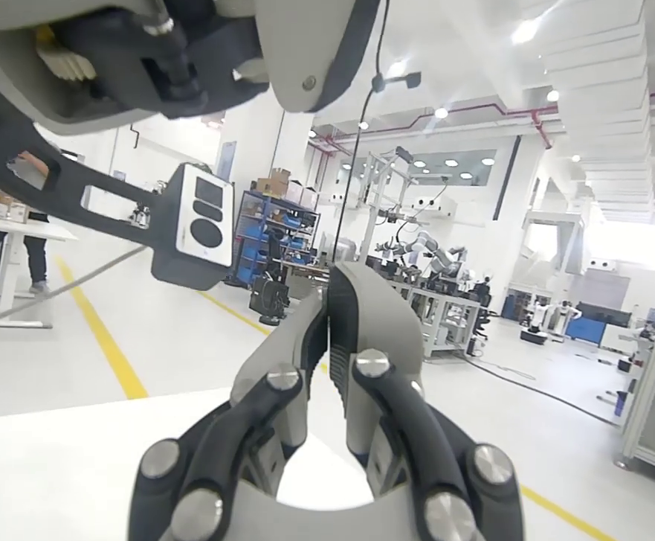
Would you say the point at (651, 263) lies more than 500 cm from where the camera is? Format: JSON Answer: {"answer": true}
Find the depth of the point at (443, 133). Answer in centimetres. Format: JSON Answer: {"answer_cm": 729.4}
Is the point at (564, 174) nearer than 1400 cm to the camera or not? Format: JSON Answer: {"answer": true}
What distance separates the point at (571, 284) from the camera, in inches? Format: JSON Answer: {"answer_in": 267.1}
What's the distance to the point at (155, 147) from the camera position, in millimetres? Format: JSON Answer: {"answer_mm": 6468}
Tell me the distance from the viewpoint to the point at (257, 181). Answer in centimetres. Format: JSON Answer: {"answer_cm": 560.6}
